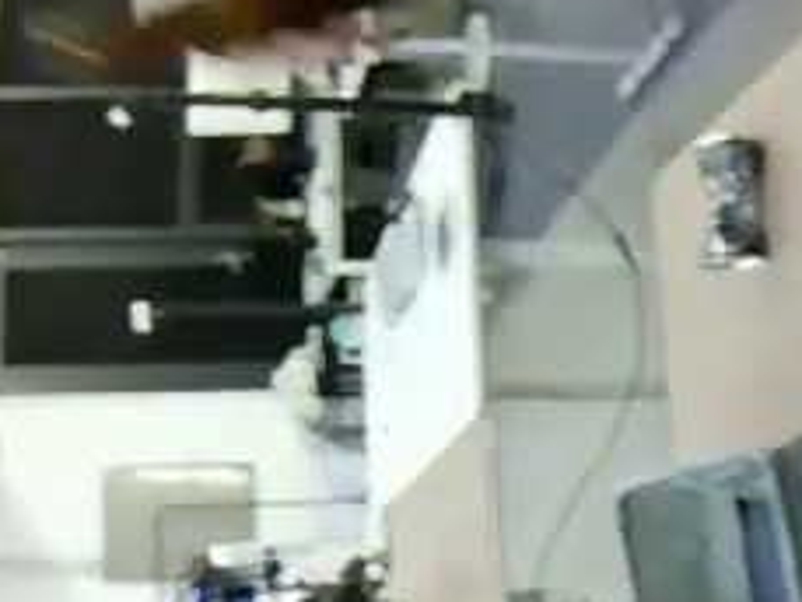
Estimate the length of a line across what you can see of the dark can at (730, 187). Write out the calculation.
True size ≈ 10.6 cm
Opposite edges: (729, 137), (734, 266)
Size in the image = √((734 - 729)² + (266 - 137)²) = 129 px
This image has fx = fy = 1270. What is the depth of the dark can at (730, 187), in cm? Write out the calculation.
Distance from the camera = focal length × true size / size in the image = 1270 × 10.6 / 129 = 104.4 cm
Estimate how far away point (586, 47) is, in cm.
381.7
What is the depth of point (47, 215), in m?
5.321
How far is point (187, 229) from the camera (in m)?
5.495
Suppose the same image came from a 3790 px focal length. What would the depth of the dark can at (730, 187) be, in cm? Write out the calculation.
Distance from the camera = focal length × true size / size in the image = 3790 × 10.6 / 129 = 311.4 cm
